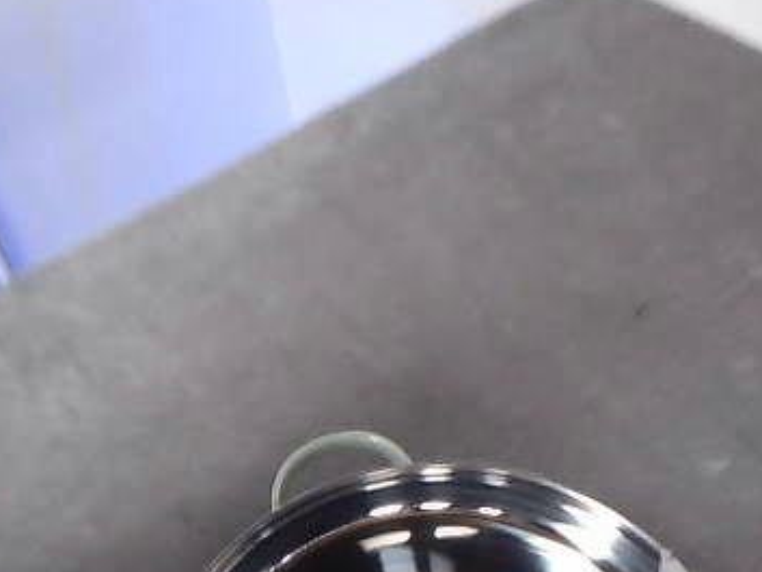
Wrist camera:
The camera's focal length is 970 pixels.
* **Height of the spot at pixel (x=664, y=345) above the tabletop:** 0.0 centimetres
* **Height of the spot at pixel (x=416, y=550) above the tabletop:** 9.6 centimetres
